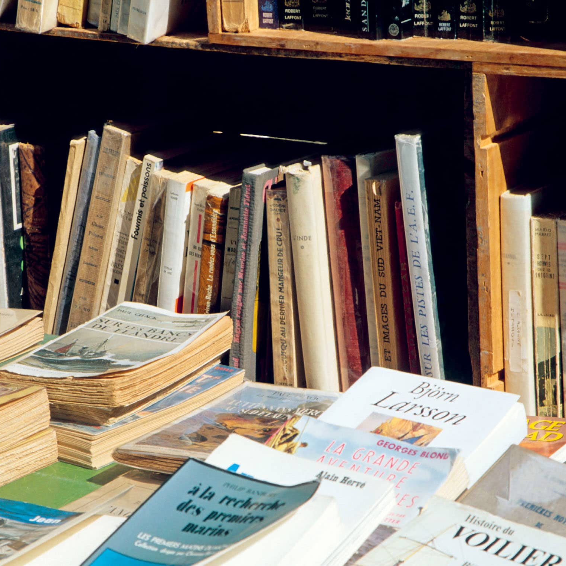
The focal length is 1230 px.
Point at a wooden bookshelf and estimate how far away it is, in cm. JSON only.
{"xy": [452, 94], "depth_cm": 116.9}
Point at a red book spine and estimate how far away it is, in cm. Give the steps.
Position in the image: (346, 267)
Edge pixels: (337, 157), (352, 382)
Apparent span = sqrt((352 - 337)^2 + (382 - 157)^2) = 225 px
Physical span: about 19.6 cm
Depth = focal length * physical span / apparent span = 1230 * 19.6 / 225 = 107.1 cm
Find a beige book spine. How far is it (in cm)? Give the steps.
Position in the image: (311, 276)
Edge pixels: (303, 169), (325, 390)
Apparent span = sqrt((325 - 303)^2 + (390 - 169)^2) = 222 px
Physical span: about 19.3 cm
Depth = focal length * physical span / apparent span = 1230 * 19.3 / 222 = 106.9 cm
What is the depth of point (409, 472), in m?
0.860
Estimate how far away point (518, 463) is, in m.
0.863
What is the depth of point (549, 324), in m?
1.001
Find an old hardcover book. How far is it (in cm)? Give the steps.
Position in the image: (420, 254)
Edge pixels: (406, 134), (433, 376)
Apparent span = sqrt((433 - 406)^2 + (376 - 134)^2) = 244 px
Physical span: about 20.0 cm
Depth = focal length * physical span / apparent span = 1230 * 20.0 / 244 = 100.8 cm
